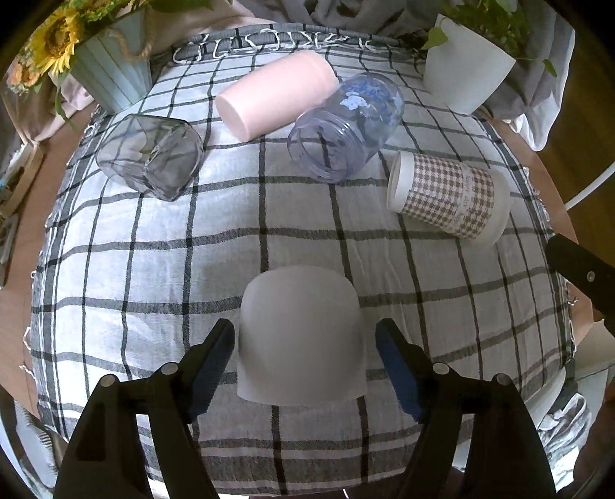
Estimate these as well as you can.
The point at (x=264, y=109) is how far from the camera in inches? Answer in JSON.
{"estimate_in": 6.8}
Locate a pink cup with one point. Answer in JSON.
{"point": [275, 94]}
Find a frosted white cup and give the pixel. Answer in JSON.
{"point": [301, 334]}
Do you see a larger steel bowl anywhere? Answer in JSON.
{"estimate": false}
